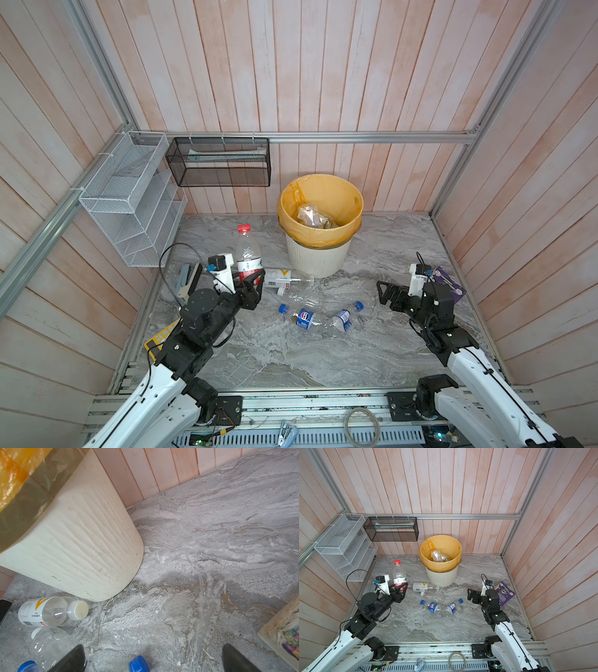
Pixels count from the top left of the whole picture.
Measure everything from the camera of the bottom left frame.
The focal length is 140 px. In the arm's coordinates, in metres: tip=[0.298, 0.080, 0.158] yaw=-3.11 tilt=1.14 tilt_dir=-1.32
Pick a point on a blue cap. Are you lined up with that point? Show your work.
Blue cap: pixel (139, 669)
Going straight down, the gripper lands at: (194, 665)
Error right in the picture ≈ -0.070 m
Error up in the picture ≈ -0.004 m
Picture right, in the arm's axes = (cos(yaw), sin(yaw)) = (cos(-3.11), sin(-3.11)) = (-1.000, -0.032)
Picture up, in the arm's axes = (-sin(yaw), cos(yaw)) = (0.032, -1.000)
Move = error right × picture right + error up × picture up = -0.070 × (-1.000, -0.032) + (-0.004) × (0.032, -1.000) = (0.070, 0.006) m
Target = tip + move = (0.298, 0.080) + (0.070, 0.006) = (0.368, 0.086) m
Length of the move = √(0.070² + 0.006²) = 0.070 m
Lined up (within 0.02 m)? 0.070 ≥ 0.02, so no
